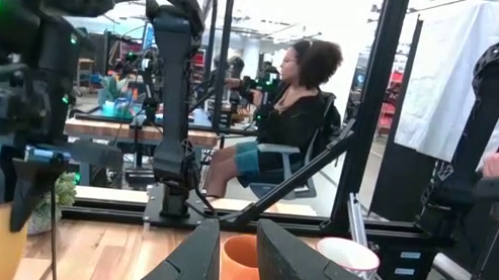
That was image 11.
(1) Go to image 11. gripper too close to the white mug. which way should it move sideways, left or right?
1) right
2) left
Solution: 2
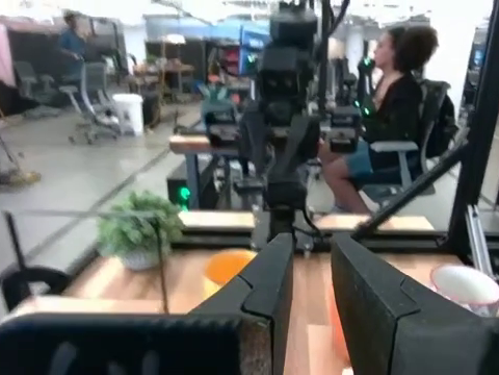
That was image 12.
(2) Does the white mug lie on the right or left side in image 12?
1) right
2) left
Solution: 1
